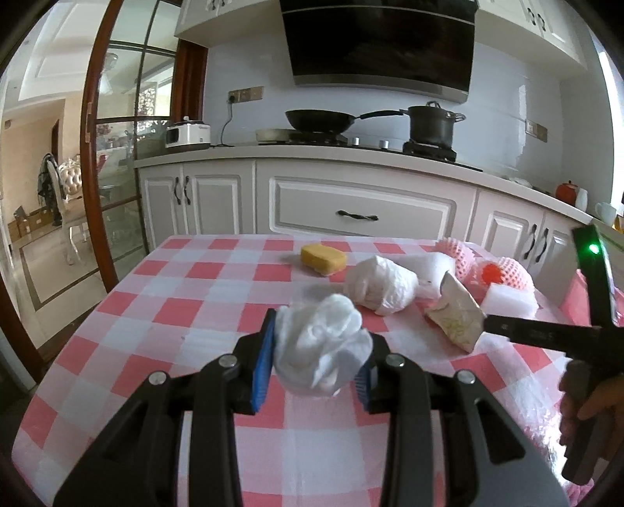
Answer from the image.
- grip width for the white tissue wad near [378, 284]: 6.3 centimetres
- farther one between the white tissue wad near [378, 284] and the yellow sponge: the yellow sponge
